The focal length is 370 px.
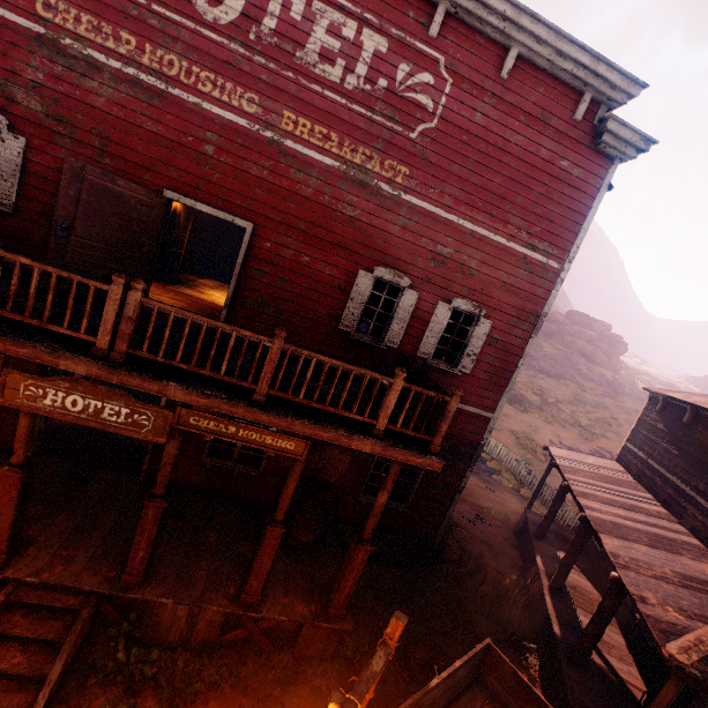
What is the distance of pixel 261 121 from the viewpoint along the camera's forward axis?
7259 millimetres

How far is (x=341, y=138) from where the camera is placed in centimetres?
754

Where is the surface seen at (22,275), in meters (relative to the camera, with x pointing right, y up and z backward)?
(-6.27, 1.48, -7.00)

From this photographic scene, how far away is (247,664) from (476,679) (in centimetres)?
422

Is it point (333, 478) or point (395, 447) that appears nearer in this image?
point (395, 447)

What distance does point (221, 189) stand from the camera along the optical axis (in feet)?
24.3

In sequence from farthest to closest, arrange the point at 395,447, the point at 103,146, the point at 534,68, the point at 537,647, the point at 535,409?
the point at 535,409 > the point at 537,647 > the point at 534,68 > the point at 103,146 > the point at 395,447

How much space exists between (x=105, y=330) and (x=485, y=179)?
7.83 metres

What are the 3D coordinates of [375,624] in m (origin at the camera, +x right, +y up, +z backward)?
(0.50, -6.11, -8.26)

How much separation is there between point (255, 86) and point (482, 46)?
4.61m

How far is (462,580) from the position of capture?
35.1 feet

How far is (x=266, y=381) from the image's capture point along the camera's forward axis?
5.27 m

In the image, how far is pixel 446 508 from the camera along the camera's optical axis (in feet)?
33.2

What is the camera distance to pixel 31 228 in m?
7.08

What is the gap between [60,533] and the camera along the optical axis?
655 cm

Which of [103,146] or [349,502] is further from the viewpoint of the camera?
[349,502]

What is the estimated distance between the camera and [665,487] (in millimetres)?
10367

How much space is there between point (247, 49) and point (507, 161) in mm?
5649

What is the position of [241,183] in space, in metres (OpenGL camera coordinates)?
(-2.24, 3.41, -7.44)

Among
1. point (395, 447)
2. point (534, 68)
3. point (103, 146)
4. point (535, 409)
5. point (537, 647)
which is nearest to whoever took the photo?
point (395, 447)

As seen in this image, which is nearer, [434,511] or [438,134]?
[438,134]

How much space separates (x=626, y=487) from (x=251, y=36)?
14787 millimetres

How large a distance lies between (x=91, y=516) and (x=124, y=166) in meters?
6.75
